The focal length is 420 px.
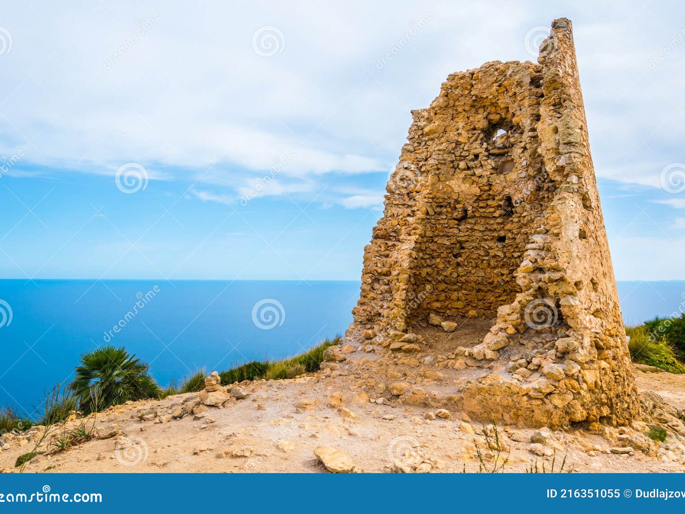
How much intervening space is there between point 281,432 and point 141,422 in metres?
2.43

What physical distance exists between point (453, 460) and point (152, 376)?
23.2 feet

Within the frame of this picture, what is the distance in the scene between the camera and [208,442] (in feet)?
13.9

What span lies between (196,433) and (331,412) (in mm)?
1648

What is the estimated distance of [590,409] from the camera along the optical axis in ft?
16.5

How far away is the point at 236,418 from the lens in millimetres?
5169

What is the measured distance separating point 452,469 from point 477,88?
6.38 meters

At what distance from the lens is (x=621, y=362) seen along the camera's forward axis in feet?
19.0

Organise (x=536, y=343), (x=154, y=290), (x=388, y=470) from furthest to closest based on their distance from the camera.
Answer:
(x=154, y=290) > (x=536, y=343) > (x=388, y=470)

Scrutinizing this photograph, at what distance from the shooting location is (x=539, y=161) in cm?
676

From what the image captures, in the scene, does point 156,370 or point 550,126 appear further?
point 156,370

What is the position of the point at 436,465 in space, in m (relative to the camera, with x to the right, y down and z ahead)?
(0.82, 1.82, 3.66)

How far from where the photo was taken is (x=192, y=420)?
537 centimetres

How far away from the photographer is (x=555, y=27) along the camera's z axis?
6821mm

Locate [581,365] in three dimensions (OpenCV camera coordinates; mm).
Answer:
(2864, 1302, 5021)

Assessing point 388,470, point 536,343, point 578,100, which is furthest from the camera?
point 578,100

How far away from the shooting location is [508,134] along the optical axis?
7407 millimetres

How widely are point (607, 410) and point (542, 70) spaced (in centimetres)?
523

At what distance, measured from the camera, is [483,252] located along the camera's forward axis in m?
7.39

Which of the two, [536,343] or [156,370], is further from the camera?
[156,370]

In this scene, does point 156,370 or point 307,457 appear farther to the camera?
point 156,370

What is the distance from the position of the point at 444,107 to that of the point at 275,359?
6.92m

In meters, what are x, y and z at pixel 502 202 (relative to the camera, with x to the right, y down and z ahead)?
(2.79, -0.94, 7.29)
